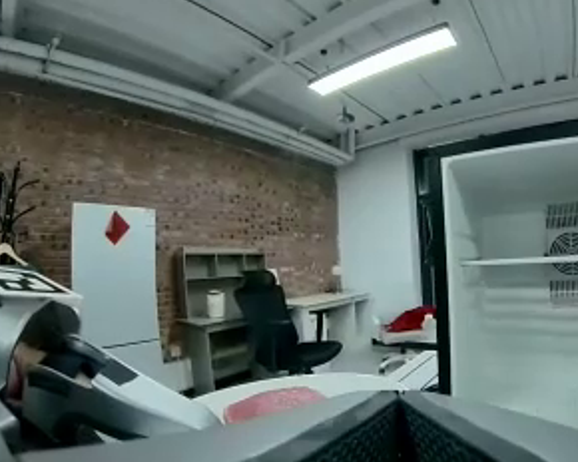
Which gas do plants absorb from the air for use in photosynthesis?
Plants absorb carbon dioxide from the air for photosynthesis.
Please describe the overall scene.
The scene is a room with a brick wall, a white wall and a pale ceiling with a bright rectangular light. A black office chair stands near a desk with shelves, and a tall pale cabinet or refrigerator bearing a red diamond-shaped decoration stands against the brick wall. In the foreground are grey and black mechanical parts and a round white object with something reddish on it, while an open, empty-looking refrigerator is on the right.
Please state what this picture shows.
The picture shows an indoor room with a brick wall, a desk and a black office chair, viewed from a robot-mounted or hand-held camera beside an open refrigerator.
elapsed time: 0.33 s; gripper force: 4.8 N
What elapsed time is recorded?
The recorded elapsed time is 0.33 s.
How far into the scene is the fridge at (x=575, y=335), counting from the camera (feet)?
1.2
